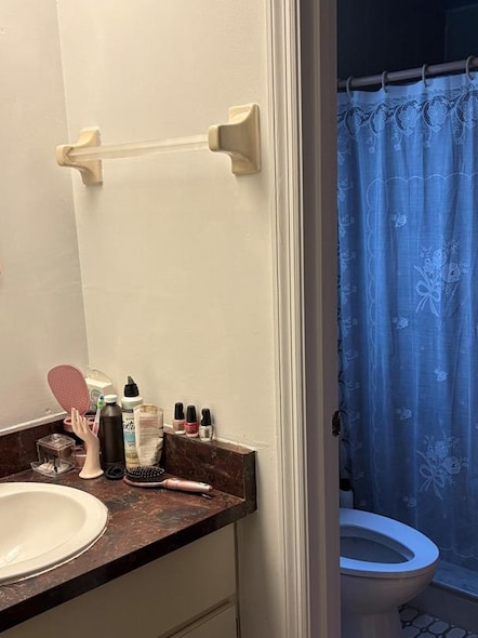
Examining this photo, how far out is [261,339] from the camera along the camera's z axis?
1.50 metres

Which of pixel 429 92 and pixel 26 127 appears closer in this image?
pixel 26 127

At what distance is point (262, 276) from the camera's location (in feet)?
4.84

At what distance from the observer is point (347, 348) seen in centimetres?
265

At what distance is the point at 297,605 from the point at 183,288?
714 millimetres

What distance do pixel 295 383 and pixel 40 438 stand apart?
2.25 ft

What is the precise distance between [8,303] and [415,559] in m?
1.27

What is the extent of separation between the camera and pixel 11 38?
170 cm

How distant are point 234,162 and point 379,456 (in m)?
1.51

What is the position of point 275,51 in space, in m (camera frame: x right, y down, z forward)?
(0.07, -0.48, 1.37)

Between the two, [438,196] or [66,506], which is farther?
[438,196]

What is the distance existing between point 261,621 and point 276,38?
119 cm

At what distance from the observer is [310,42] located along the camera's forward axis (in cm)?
137

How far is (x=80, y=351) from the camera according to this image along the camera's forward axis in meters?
1.89

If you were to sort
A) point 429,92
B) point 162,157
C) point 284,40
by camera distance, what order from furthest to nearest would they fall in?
point 429,92 > point 162,157 > point 284,40

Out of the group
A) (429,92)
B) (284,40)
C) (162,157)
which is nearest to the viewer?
(284,40)

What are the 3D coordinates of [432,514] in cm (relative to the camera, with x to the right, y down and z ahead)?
(67, 68, 255)

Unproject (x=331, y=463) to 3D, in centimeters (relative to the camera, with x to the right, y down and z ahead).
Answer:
(19, 30, 153)

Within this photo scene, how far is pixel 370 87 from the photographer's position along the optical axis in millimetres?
2555

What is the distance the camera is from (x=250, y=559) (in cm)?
160

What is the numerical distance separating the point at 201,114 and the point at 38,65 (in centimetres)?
48

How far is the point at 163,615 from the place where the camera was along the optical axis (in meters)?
1.45
